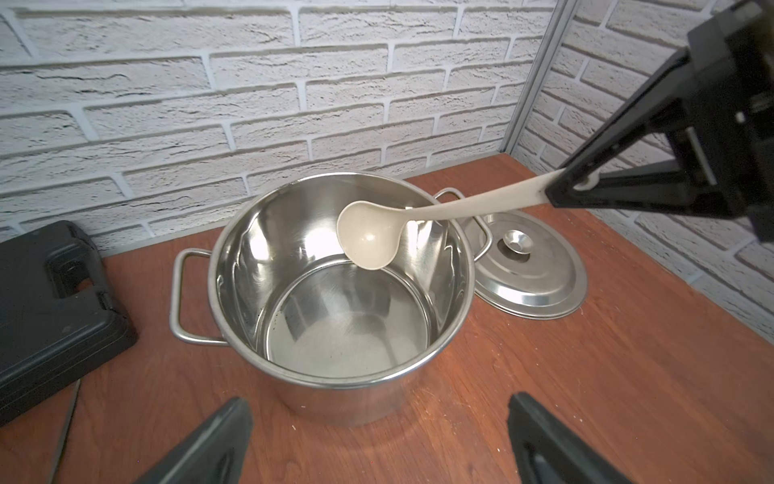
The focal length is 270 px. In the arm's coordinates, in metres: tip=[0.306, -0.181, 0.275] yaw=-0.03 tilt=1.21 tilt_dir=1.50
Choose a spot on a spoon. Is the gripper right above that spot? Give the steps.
Spoon: pixel (369, 224)
Spot straight below the gripper: (357, 477)
Offset right in the image ≈ -0.003 m
Offset up in the image ≈ 0.217 m
Image right, in the arm's axes = (cos(yaw), sin(yaw)) = (cos(-0.03), sin(-0.03)) = (1.000, -0.030)
Image up, in the arm's axes = (-sin(yaw), cos(yaw)) = (0.030, 1.000)
Move = offset right × image right + offset up × image up = -0.003 × (1.000, -0.030) + 0.217 × (0.030, 1.000) = (0.004, 0.217) m
New position = tip + move = (0.306, -0.181) + (0.004, 0.217) = (0.310, 0.036) m
Distance to move = √(0.004² + 0.217²) = 0.217 m
Lined up (within 0.02 m)? 0.217 ≥ 0.02, so no
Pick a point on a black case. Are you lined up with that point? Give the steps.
Black case: pixel (65, 326)
Spot straight below the gripper: (357, 477)
Offset right in the image ≈ -0.345 m
Offset up in the image ≈ 0.124 m
Image right, in the arm's axes = (cos(yaw), sin(yaw)) = (cos(-0.03), sin(-0.03)) = (1.000, -0.030)
Image up, in the arm's axes = (-sin(yaw), cos(yaw)) = (0.030, 1.000)
Move = offset right × image right + offset up × image up = -0.345 × (1.000, -0.030) + 0.124 × (0.030, 1.000) = (-0.341, 0.134) m
New position = tip + move = (0.306, -0.181) + (-0.341, 0.134) = (-0.035, -0.047) m
Distance to move = √((-0.341)² + 0.134²) = 0.366 m
Lined up (within 0.02 m)? 0.366 ≥ 0.02, so no
